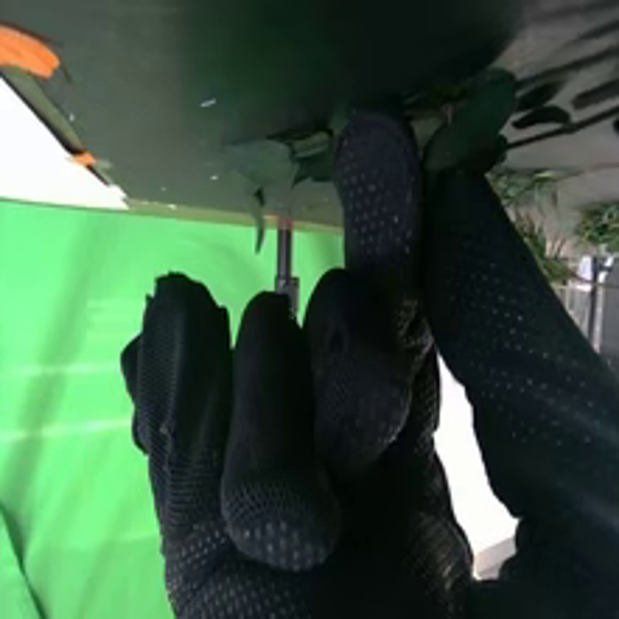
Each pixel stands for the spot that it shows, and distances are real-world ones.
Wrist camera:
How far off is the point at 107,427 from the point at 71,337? 0.204 m
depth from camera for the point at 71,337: 1.056 m
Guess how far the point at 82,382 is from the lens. 1.068 m
